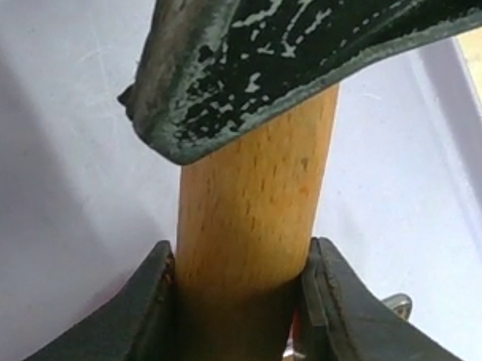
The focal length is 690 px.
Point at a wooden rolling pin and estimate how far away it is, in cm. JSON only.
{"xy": [250, 188], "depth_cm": 10.6}
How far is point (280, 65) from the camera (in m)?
0.08
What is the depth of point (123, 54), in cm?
16.6
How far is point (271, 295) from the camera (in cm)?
12.1
